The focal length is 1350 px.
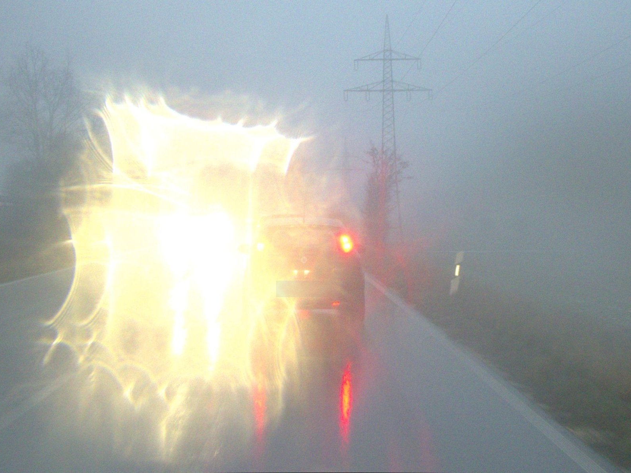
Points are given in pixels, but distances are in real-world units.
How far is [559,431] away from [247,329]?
318 inches

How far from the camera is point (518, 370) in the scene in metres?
13.4

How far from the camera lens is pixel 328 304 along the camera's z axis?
17.3 meters

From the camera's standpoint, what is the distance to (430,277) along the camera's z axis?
76.0ft

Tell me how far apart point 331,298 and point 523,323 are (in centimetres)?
251

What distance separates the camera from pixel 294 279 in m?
17.3

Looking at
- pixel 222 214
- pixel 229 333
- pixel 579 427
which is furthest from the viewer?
pixel 222 214

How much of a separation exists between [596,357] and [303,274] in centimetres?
559

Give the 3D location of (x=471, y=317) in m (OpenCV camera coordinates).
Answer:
(2.23, 1.15, 19.27)

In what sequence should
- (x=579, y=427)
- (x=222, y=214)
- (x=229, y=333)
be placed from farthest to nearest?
1. (x=222, y=214)
2. (x=229, y=333)
3. (x=579, y=427)

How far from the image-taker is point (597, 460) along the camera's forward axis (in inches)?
337

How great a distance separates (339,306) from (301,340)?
0.65 meters

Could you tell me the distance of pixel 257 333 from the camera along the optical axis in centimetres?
1732

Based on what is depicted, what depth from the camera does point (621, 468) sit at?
8.39 metres

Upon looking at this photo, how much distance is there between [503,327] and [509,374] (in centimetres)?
418

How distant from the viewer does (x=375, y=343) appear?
1724 centimetres

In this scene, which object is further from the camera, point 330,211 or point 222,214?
point 222,214

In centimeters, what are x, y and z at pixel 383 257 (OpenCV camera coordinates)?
(86, 28, 1729)

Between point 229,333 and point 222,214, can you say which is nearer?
point 229,333

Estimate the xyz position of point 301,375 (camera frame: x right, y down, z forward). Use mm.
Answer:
(-175, 1758, 17272)

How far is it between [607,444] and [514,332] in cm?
767

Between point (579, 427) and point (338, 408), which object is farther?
point (338, 408)

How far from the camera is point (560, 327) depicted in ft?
54.3
